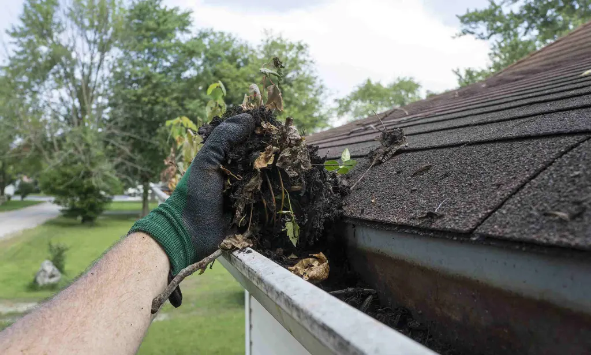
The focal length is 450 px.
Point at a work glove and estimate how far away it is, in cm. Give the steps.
Position in the image: (197, 202)
Endpoints: (170, 301), (238, 115)
Size in the image = sqrt((238 - 170)^2 + (301 - 115)^2) = 198 px
Real size: about 19.7 cm
Distance = focal length * real size / size in the image = 450 * 19.7 / 198 = 44.8 cm
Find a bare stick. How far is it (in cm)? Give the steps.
Position in the image: (181, 277)
Endpoints: (152, 305), (219, 249)
Size in the image = sqrt((219 - 152)^2 + (305 - 249)^2) = 87 px
Real size: about 7.8 cm
Distance = focal length * real size / size in the image = 450 * 7.8 / 87 = 40.3 cm
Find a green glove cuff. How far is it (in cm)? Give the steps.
Position in the image: (170, 228)
Endpoints: (176, 274), (189, 167)
Size in the image = sqrt((189 - 176)^2 + (274 - 167)^2) = 108 px
Real size: about 10.5 cm
Distance = focal length * real size / size in the image = 450 * 10.5 / 108 = 43.8 cm
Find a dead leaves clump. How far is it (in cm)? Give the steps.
Position in the image: (312, 268)
Endpoints: (290, 271), (328, 267)
Size in the image = sqrt((328 - 290)^2 + (271 - 267)^2) = 38 px
Real size: about 3.5 cm
Distance = focal length * real size / size in the image = 450 * 3.5 / 38 = 41.4 cm
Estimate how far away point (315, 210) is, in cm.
43.0
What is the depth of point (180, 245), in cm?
43.8
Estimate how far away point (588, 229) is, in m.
0.238
